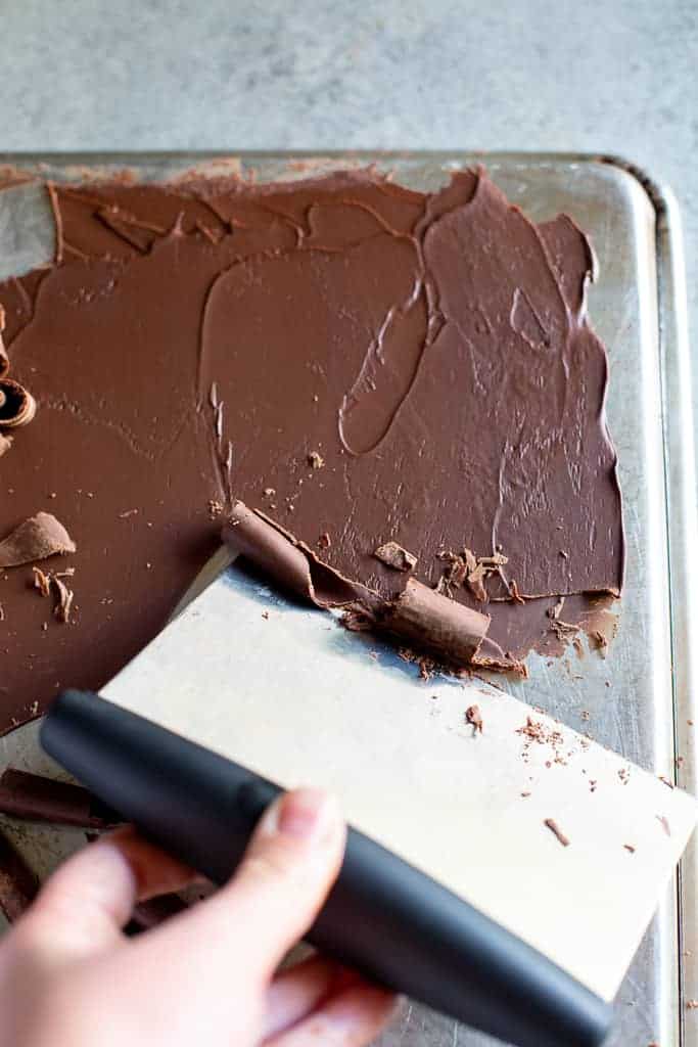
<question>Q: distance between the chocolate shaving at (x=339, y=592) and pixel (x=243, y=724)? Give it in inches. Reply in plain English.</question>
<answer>As the crow flies, the chocolate shaving at (x=339, y=592) to pixel (x=243, y=724) is 2 in.</answer>
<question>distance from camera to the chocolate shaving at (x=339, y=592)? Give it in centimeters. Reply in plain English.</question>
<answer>The z-distance from the camera to the chocolate shaving at (x=339, y=592) is 44 cm.</answer>
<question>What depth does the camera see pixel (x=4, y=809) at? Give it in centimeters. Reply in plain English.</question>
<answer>Measured from the camera, pixel (x=4, y=809) is 42 cm away.</answer>
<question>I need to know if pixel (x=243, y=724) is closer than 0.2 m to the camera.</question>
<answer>No.</answer>
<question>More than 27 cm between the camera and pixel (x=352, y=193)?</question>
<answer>Yes.</answer>
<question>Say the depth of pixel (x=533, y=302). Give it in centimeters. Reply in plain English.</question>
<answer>From the viewpoint of this photo, pixel (x=533, y=302) is 49 cm away.</answer>
